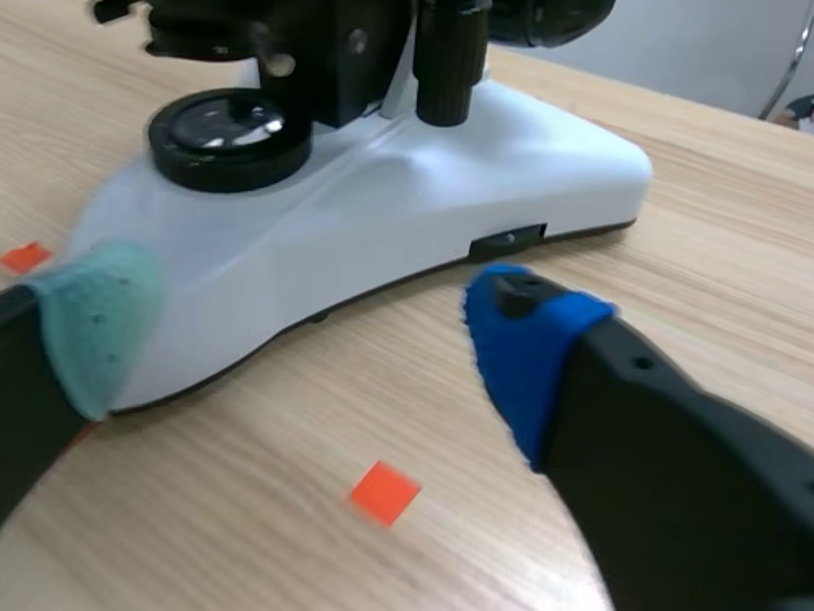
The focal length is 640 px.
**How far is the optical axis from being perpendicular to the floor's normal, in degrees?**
Approximately 45°.

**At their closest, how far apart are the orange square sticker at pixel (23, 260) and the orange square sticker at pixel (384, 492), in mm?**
Approximately 196 mm.

